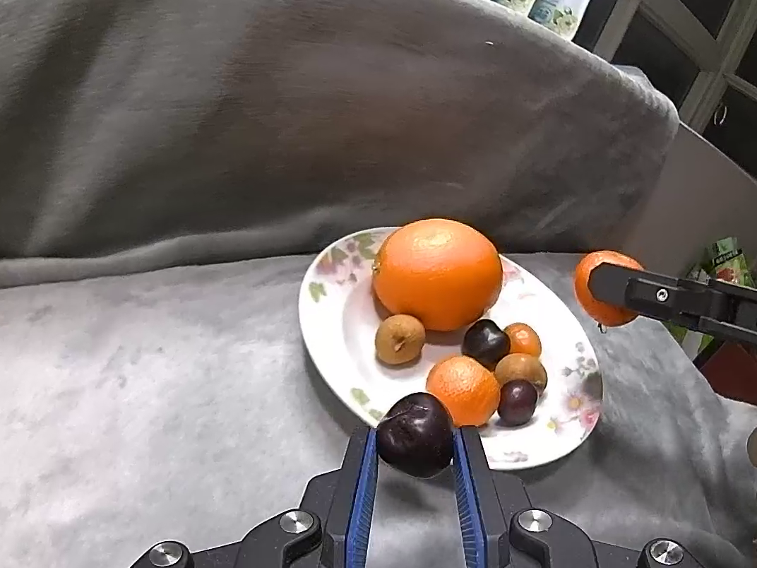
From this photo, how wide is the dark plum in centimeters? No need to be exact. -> 2
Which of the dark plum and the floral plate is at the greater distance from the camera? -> floral plate
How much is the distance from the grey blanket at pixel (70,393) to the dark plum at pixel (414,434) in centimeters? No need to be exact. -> 16
